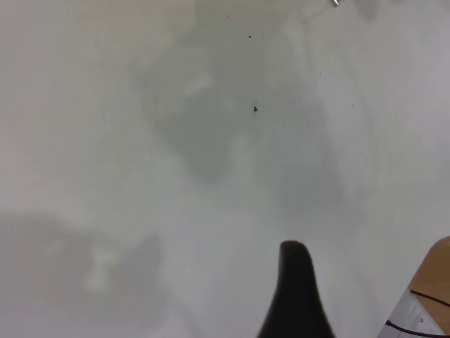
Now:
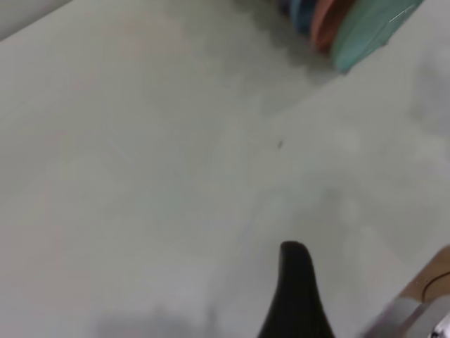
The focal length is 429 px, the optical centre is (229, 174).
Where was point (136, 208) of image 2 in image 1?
[20, 237]
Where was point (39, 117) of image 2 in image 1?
out of view
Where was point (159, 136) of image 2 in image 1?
[54, 98]
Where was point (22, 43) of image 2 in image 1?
out of view
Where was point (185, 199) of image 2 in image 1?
[110, 213]
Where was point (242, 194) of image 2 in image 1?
[202, 197]
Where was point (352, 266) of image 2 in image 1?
[344, 285]
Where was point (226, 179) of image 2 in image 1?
[177, 173]
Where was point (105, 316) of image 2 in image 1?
out of view
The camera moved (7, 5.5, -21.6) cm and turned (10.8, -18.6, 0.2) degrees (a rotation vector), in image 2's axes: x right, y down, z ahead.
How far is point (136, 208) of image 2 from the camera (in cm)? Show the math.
In image 1: (20, 237)
Lens distortion: small
With the camera's turn undone = (20, 237) rotated by (-10.8, 18.6, -0.2) degrees = (169, 314)
Disparity in y = 314 − 208 = 106 px
Pixels from centre = 314 − 174 = 140 px
Depth = (focal length × move down − pixels from centre × move ahead) / disparity = (429 × 5.5 − 140 × (-21.6)) / 106 = (2359.5 − (-3024)) / 106 = 5383.5 / 106 = 50.8 cm
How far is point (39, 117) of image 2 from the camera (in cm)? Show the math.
In image 1: out of view, so can't triangulate
Depth ≈ 52.1 cm
